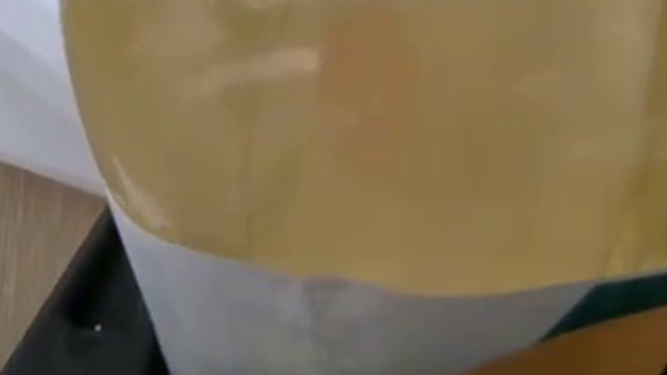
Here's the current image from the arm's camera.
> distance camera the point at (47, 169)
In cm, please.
Somewhere near 23.1 centimetres.
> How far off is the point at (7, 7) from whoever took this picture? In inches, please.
I'd say 7.0 inches.
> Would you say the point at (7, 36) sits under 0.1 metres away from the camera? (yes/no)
no
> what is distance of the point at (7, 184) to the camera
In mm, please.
Depth: 226 millimetres.
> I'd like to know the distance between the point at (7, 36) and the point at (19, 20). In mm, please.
About 8 millimetres.
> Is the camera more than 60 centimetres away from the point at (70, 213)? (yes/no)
no
